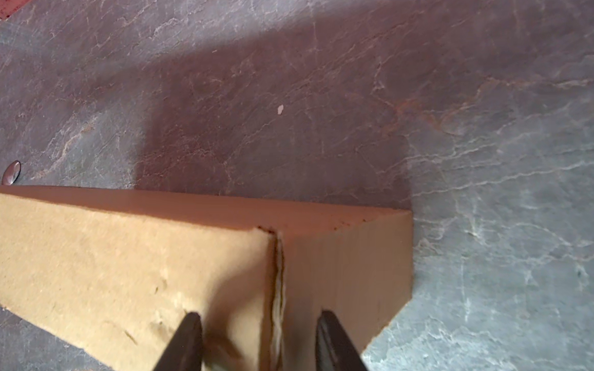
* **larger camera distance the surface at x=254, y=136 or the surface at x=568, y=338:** the surface at x=254, y=136
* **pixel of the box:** x=115, y=258
